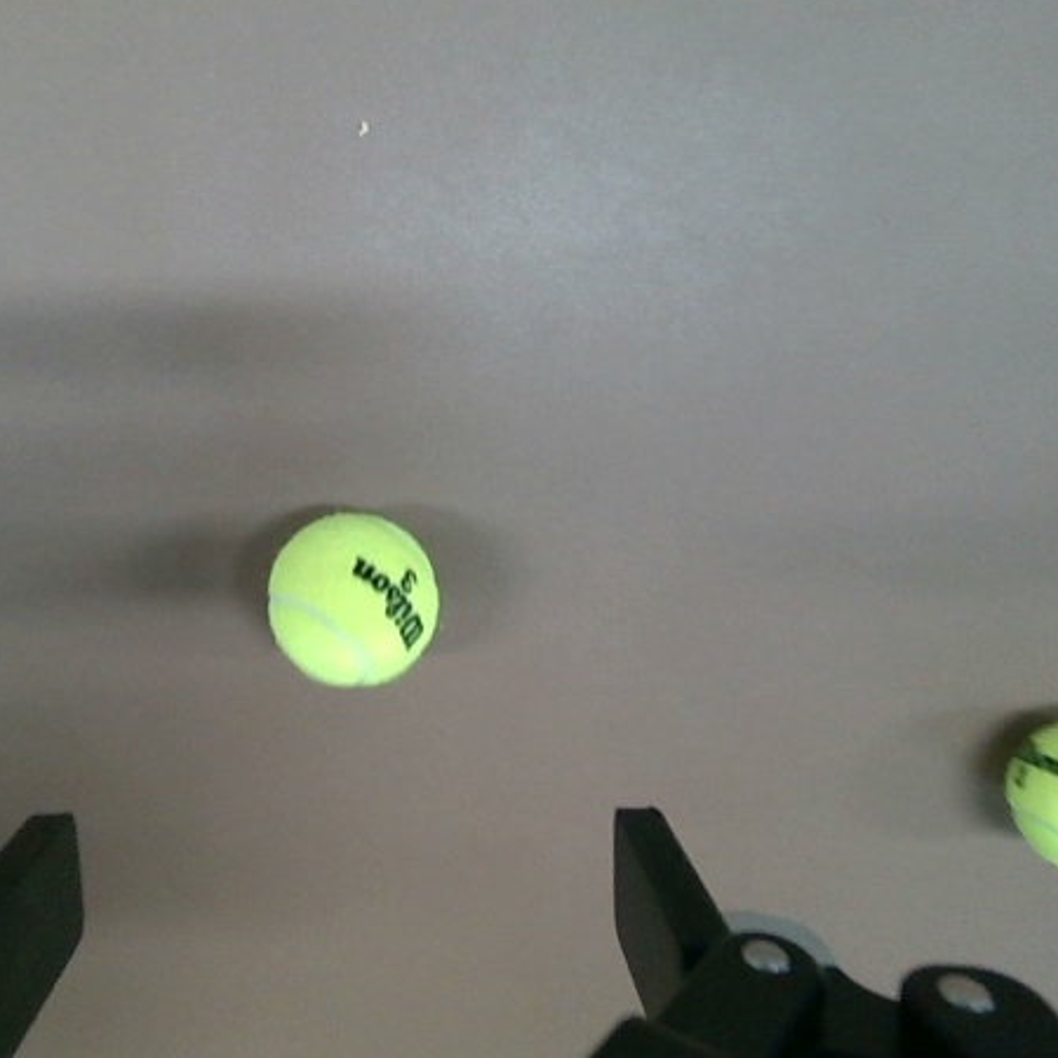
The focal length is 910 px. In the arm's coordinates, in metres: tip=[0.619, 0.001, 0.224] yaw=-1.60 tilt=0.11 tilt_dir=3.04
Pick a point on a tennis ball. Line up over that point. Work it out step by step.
Tennis ball: pixel (351, 593)
Where the gripper would land: (378, 542)
Error right in the picture ~ -0.010 m
Error up in the picture ~ -0.015 m
Picture right, in the arm's axes = (cos(yaw), sin(yaw)) = (cos(-1.60), sin(-1.60)) = (-0.029, -1.000)
Picture up, in the arm's axes = (-sin(yaw), cos(yaw)) = (1.000, -0.029)
Move = error right * picture right + error up * picture up = -0.010 * (-0.029, -1.000) + (-0.015) * (1.000, -0.029) = (-0.015, 0.010) m
New position = tip + move = (0.619, 0.001) + (-0.015, 0.010) = (0.604, 0.011) m
Distance to move = sqrt((-0.015)**2 + 0.010**2) = 0.018 m
Lined up to begin with (within 0.02 m)? 0.018 < 0.02, so yes
